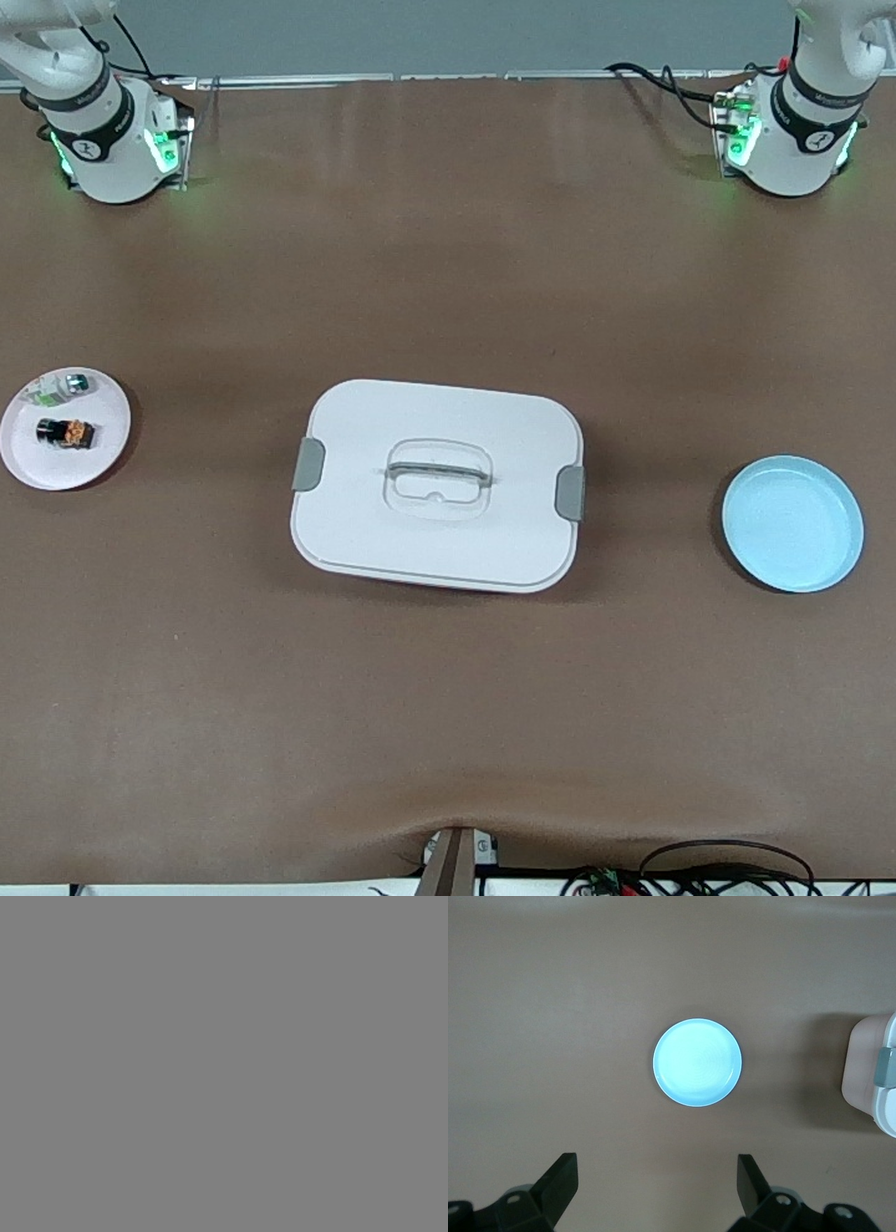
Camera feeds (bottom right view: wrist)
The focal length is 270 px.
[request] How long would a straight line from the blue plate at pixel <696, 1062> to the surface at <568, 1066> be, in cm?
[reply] About 27.8 cm.
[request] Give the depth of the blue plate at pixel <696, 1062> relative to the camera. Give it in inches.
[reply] About 22.9 in.
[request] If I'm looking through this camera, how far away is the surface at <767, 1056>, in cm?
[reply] About 58.5 cm.
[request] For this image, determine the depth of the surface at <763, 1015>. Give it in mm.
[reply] About 574 mm.
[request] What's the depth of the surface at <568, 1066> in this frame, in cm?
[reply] About 58.8 cm.
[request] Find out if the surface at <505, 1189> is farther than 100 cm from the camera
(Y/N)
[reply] N.
